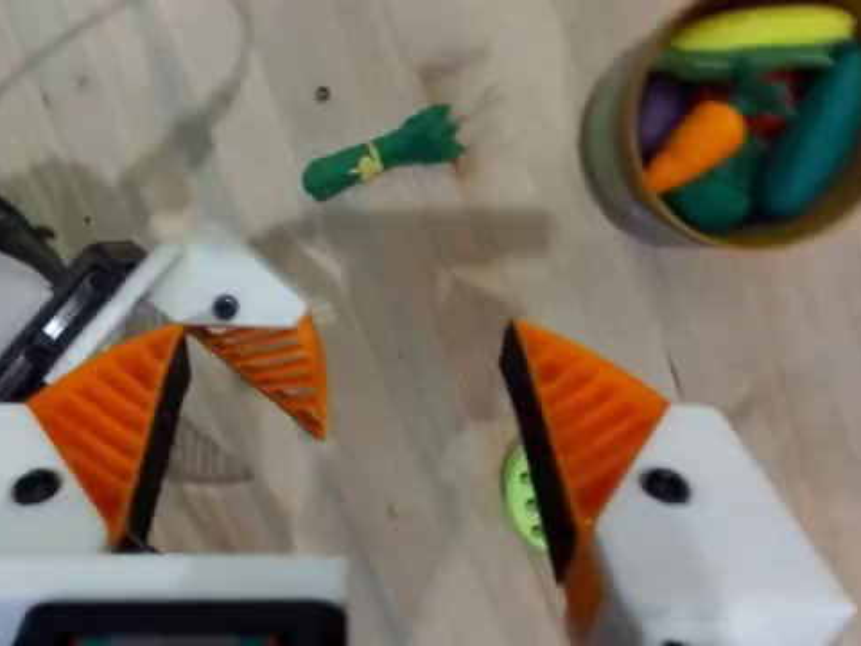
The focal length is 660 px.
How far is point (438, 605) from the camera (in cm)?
46.6
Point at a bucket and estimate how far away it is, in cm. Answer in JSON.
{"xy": [610, 155], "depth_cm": 35.8}
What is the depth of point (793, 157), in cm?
34.3
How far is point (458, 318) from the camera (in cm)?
43.7
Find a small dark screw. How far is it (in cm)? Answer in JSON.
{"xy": [36, 485], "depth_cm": 12.6}
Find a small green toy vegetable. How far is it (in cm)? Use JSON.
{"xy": [815, 144], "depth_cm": 33.7}
